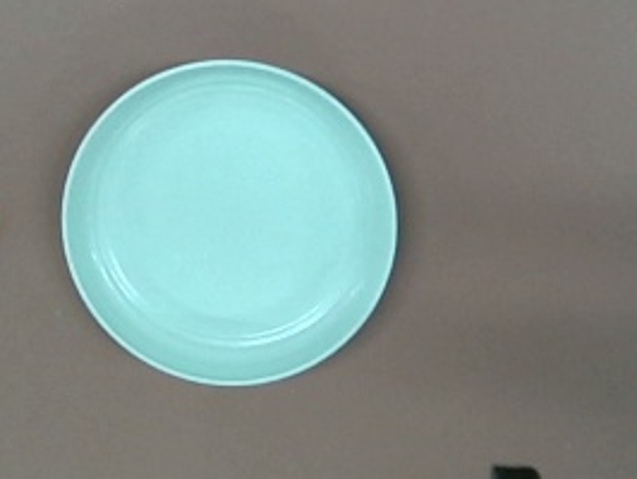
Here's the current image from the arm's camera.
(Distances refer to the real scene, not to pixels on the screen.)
The Euclidean distance from pixel column 573, row 252 to pixel column 15, row 82 measures 356 mm.
The 3D distance between pixel column 228, row 463 and pixel column 331, row 439 comes to 69 mm.
The distance from the camera to pixel column 15, row 82 is 551 mm.
Relative to the camera, pixel column 331, row 439 sits at a depth of 613 mm.
Measured from the camera, pixel column 305, row 336 is 580 mm away.
